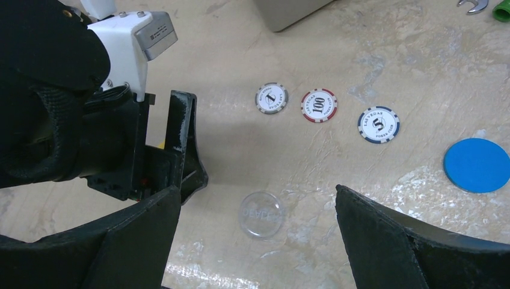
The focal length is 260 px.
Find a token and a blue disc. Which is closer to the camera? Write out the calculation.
Token: pixel (377, 121), depth: about 27.0 cm
Blue disc: pixel (477, 159), depth: about 23.5 cm
Comparison: 23.5 < 27.0
Closer: blue disc
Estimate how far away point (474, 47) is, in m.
0.260
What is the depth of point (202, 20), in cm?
37.4
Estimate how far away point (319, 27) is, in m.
0.316
